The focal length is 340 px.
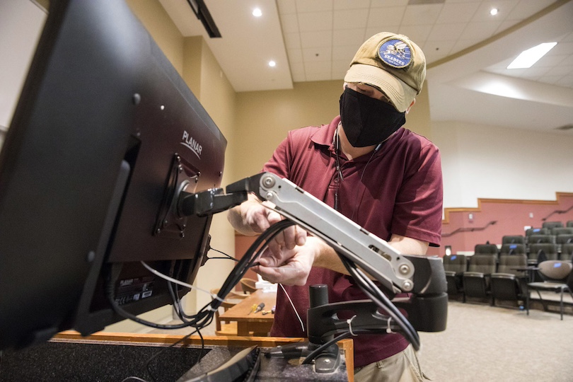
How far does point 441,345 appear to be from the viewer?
3.69 metres

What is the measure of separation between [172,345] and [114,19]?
636 millimetres

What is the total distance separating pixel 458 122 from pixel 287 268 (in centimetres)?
1002

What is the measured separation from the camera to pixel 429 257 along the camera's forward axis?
504 millimetres

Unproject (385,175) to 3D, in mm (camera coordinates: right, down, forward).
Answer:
(291, -47, 1001)

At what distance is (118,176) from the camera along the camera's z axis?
0.39 m

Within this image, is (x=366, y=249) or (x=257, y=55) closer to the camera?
(x=366, y=249)

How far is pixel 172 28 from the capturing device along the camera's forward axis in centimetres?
449

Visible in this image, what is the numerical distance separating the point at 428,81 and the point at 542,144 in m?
5.80

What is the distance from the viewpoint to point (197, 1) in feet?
13.4

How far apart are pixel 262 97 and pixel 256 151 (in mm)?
1071

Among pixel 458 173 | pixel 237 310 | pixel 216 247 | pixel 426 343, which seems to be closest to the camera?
pixel 237 310

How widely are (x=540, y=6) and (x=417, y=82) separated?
5561 millimetres

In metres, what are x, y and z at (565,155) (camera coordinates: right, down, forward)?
(8.29, -1.06, 10.07)

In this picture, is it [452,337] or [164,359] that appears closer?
[164,359]

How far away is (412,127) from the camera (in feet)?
20.0

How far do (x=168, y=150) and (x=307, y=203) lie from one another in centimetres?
21

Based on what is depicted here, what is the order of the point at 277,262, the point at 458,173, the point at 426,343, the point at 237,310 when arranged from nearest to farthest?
the point at 277,262, the point at 237,310, the point at 426,343, the point at 458,173

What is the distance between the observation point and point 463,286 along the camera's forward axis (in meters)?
6.02

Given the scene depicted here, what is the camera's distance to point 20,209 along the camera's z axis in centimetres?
30

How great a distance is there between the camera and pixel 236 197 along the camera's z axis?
52 cm

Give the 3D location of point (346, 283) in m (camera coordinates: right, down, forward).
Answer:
(0.17, 0.26, 0.94)

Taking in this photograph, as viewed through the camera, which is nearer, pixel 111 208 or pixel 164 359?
pixel 111 208
